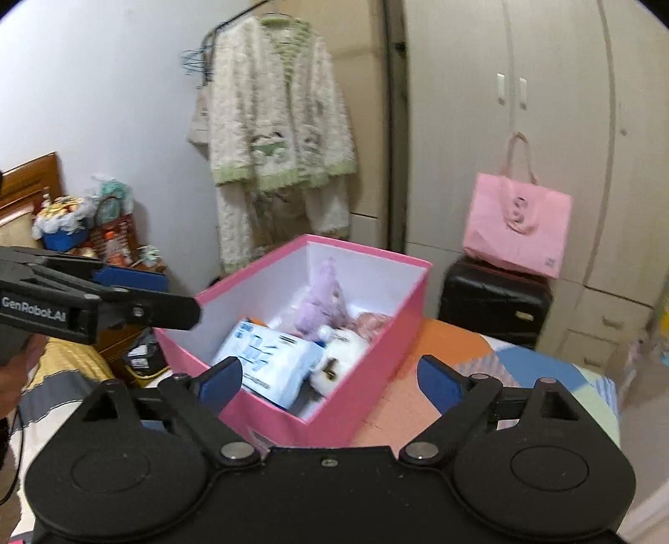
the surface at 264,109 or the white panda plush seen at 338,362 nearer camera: The white panda plush seen at 338,362.
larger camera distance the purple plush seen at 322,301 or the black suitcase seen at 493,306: The black suitcase.
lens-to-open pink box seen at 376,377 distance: 11.9 in.
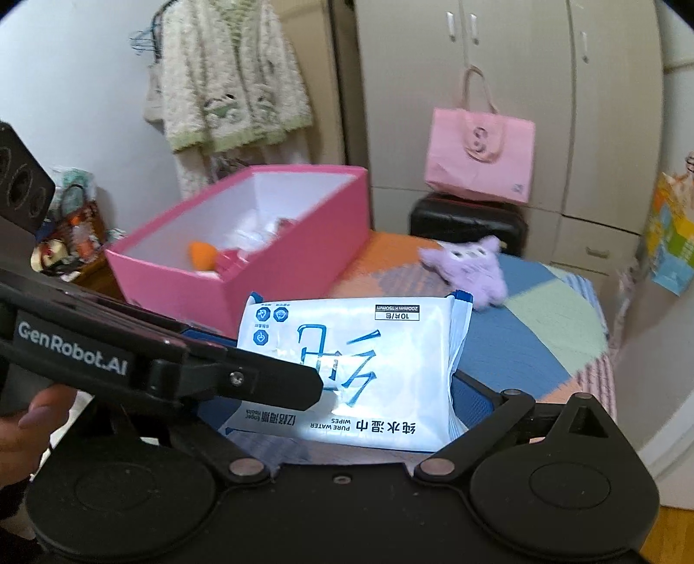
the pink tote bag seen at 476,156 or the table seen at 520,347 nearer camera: The table.
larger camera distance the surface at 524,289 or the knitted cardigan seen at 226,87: The knitted cardigan seen at 226,87.
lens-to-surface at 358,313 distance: 5.9 in.
